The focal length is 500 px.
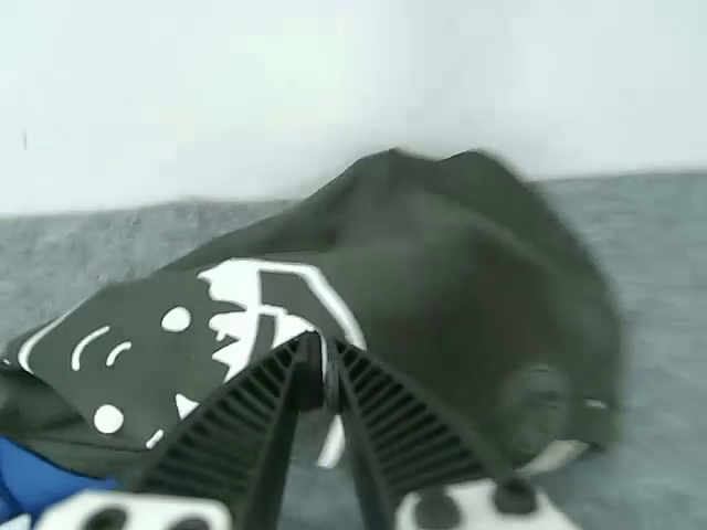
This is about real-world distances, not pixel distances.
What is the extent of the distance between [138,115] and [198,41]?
0.178 feet

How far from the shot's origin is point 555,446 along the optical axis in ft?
0.67

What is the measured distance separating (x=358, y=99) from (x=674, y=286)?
0.595 ft

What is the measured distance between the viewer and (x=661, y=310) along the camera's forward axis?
0.800 feet

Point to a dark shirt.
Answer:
[475,287]

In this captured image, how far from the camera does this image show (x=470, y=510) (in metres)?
0.07

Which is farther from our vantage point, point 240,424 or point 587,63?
point 587,63

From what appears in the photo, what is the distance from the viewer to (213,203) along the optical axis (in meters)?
0.29

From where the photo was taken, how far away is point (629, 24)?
0.20 metres

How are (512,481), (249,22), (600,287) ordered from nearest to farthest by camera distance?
1. (512,481)
2. (249,22)
3. (600,287)

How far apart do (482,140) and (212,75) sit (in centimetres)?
13.3

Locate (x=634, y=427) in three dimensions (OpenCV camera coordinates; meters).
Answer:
(0.123, 0.071, 0.218)

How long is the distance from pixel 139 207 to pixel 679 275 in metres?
0.29

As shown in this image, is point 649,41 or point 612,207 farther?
point 612,207

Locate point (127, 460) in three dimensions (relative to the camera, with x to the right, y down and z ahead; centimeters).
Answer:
(-9.6, 8.4, 21.5)

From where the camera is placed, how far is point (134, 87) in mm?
222

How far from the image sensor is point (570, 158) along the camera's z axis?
0.27 meters

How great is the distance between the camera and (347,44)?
206mm
